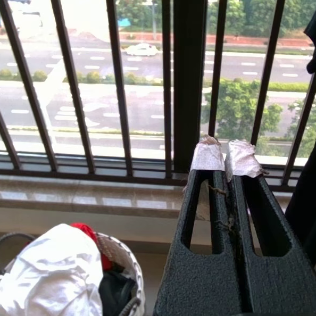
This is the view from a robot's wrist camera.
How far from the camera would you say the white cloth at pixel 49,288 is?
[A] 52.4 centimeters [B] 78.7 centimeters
[B] 78.7 centimeters
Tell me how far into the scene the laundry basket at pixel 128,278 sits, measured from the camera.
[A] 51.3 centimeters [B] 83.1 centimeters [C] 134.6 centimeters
[B] 83.1 centimeters
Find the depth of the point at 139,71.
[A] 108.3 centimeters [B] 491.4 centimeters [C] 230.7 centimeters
[A] 108.3 centimeters
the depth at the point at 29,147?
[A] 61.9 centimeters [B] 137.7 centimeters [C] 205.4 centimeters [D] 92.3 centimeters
[B] 137.7 centimeters
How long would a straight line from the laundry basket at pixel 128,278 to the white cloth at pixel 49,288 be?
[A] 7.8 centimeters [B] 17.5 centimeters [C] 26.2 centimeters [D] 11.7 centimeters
[B] 17.5 centimeters
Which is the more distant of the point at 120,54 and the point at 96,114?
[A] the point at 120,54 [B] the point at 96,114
[B] the point at 96,114
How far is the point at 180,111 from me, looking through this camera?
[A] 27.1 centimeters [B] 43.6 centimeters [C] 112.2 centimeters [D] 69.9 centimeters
[C] 112.2 centimeters
